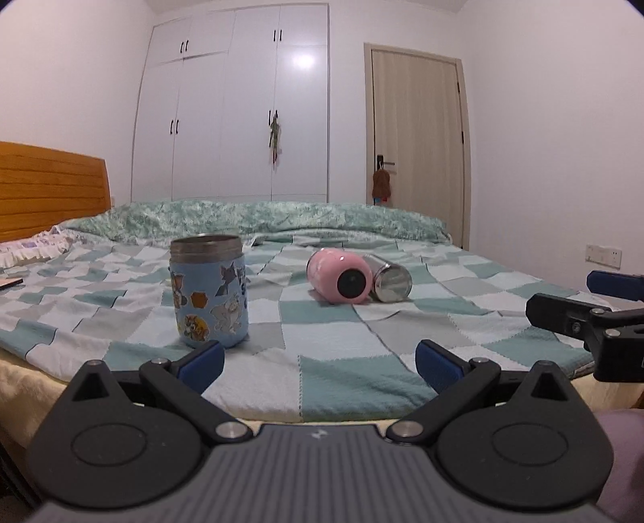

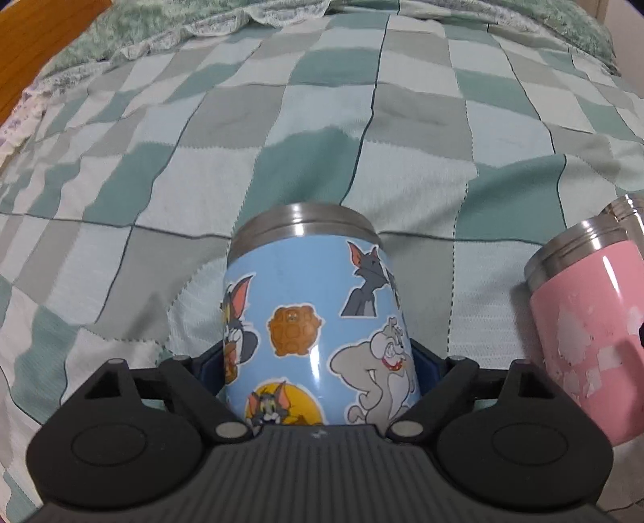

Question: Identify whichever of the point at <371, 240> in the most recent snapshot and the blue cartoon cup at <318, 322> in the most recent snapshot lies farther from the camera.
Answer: the point at <371, 240> in the most recent snapshot

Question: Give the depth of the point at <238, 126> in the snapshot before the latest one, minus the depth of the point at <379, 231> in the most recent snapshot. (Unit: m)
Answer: 1.95 m

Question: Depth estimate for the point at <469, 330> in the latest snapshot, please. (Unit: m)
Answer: 0.16 m

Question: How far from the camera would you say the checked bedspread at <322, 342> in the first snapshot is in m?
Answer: 0.31 m

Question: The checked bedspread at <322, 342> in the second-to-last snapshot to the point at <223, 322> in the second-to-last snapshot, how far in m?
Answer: 0.10 m

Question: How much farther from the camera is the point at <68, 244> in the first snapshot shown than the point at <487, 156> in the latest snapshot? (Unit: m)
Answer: 0.68 m

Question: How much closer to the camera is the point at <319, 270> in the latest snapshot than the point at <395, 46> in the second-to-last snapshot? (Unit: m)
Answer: 1.94 m

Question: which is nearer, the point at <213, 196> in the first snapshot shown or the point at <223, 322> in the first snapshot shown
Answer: the point at <223, 322> in the first snapshot shown

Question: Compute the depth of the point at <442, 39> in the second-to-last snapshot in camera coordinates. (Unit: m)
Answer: 2.03 m

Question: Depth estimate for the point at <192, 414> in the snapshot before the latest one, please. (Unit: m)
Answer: 0.06 m

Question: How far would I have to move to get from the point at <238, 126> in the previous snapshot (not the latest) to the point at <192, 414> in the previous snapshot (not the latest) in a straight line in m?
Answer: 2.46 m

